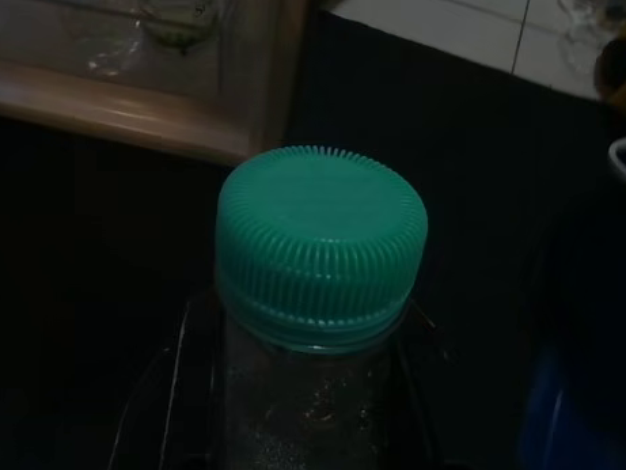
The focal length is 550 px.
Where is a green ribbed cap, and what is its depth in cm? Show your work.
Location: (322, 227)
Edges: (216, 239), (420, 260)
Size in pixels = √((420 - 216)² + (260 - 239)²) = 205 px
Actual size ≈ 2.7 cm
Depth = focal length · actual size / size in pixels = 550 · 2.7 / 205 = 7.2 cm
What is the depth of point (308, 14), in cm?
42.5
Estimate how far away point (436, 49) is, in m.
0.91
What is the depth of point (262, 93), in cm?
51.6
